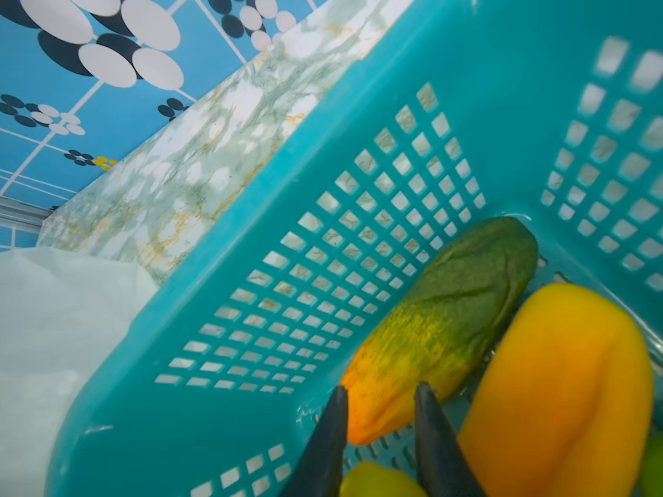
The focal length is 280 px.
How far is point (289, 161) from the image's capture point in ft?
0.338

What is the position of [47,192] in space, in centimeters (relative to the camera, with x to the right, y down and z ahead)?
(-53.4, -10.2, 62.9)

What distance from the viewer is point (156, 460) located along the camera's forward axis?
13.6 centimetres

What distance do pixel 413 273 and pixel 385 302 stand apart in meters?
0.023

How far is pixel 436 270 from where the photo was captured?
12.7cm

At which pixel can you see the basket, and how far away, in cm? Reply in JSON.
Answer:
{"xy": [344, 172], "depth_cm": 10.6}

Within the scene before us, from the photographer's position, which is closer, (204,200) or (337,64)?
(337,64)

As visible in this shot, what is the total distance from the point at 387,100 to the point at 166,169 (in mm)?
393

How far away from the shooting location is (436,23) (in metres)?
0.080

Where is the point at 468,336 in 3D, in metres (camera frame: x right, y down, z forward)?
(0.061, 0.037, 0.116)

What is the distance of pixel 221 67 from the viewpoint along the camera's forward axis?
40.5 centimetres

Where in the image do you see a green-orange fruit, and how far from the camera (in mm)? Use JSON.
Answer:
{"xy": [452, 310], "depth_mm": 118}

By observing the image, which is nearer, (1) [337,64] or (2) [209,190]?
(1) [337,64]

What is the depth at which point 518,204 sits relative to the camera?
13.7 centimetres

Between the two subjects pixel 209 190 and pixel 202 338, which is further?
pixel 209 190

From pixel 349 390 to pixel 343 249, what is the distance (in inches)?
2.48

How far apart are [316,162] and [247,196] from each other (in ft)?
0.100

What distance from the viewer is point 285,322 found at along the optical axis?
0.470 ft

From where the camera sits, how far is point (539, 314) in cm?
9.5
